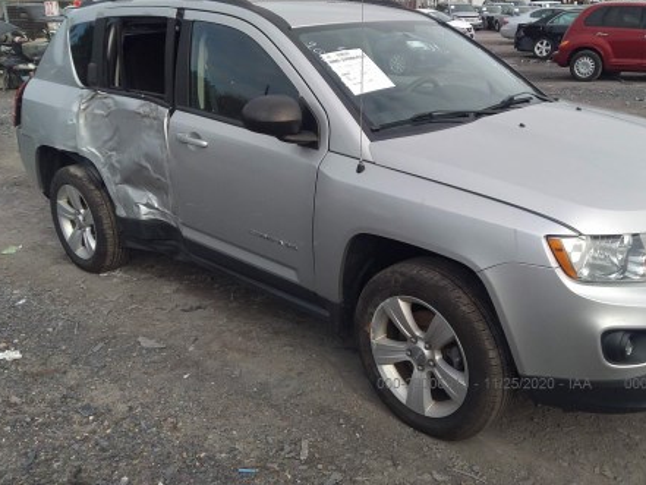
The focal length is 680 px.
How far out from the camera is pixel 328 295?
3.23m

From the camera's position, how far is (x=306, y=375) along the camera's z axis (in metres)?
3.54

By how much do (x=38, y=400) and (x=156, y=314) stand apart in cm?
97

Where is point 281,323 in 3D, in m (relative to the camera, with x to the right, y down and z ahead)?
(-0.24, 0.48, 4.10)

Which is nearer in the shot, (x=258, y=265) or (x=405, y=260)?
(x=405, y=260)

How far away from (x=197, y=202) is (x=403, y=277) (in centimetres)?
149

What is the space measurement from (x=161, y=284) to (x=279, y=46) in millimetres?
2057

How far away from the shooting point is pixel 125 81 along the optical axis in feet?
14.2

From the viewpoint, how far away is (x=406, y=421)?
10.0ft

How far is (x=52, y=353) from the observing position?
3.88m

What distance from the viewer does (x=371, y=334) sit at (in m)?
3.08

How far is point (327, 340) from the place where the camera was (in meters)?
3.90

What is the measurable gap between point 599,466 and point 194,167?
2.48 meters

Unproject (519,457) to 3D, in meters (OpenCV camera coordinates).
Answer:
(0.83, 0.91, 2.86)

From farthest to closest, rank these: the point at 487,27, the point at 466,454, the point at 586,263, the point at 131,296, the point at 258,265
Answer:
the point at 487,27 → the point at 131,296 → the point at 258,265 → the point at 466,454 → the point at 586,263

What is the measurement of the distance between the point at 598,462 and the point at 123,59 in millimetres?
3553

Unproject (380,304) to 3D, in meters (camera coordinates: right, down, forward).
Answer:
(0.25, 0.27, 2.96)

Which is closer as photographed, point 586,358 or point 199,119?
point 586,358

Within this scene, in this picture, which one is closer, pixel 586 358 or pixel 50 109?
pixel 586 358

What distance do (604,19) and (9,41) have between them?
507 inches

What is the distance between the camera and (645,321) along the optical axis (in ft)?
7.68

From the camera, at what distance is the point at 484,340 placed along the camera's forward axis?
2.60 m

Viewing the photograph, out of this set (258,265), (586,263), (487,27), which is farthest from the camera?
(487,27)
